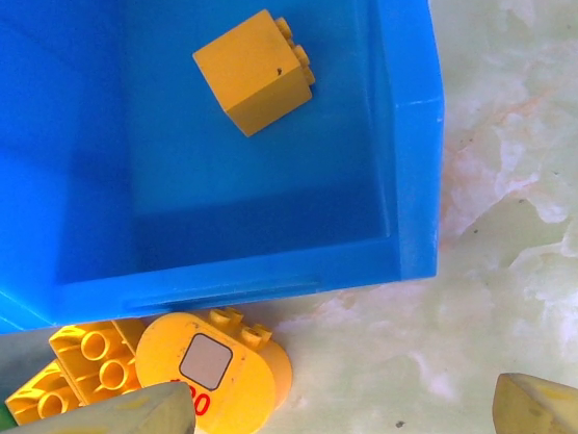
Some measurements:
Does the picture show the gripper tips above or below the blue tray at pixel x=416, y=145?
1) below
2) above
1) below

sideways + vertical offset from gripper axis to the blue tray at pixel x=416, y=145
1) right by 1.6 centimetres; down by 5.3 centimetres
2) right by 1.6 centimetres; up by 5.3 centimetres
2) right by 1.6 centimetres; up by 5.3 centimetres

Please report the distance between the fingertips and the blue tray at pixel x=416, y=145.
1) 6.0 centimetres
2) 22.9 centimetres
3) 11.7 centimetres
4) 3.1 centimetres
1) 6.0 centimetres

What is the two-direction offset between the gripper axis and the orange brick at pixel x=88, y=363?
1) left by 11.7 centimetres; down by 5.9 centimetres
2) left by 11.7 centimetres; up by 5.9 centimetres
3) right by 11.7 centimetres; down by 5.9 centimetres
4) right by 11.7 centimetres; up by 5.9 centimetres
1) left by 11.7 centimetres; down by 5.9 centimetres

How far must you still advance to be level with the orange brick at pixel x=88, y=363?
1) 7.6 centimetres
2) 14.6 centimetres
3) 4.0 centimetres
1) 7.6 centimetres

